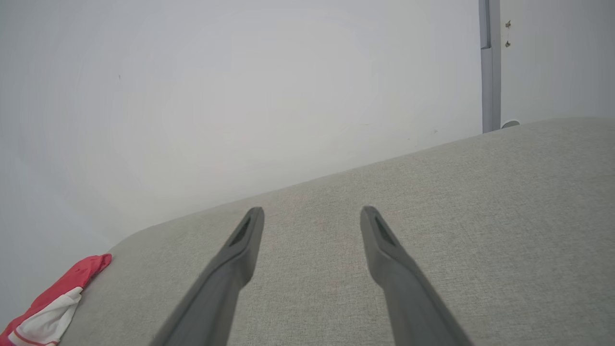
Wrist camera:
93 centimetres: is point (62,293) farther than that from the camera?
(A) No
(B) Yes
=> A
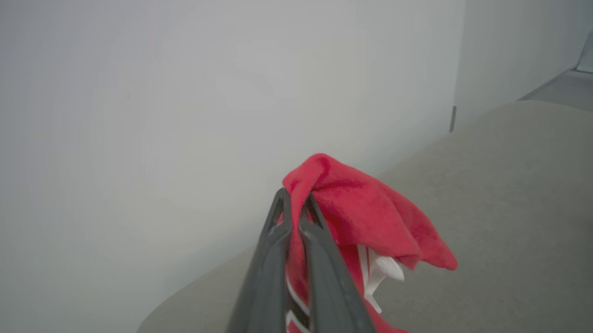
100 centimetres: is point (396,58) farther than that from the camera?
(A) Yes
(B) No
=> B
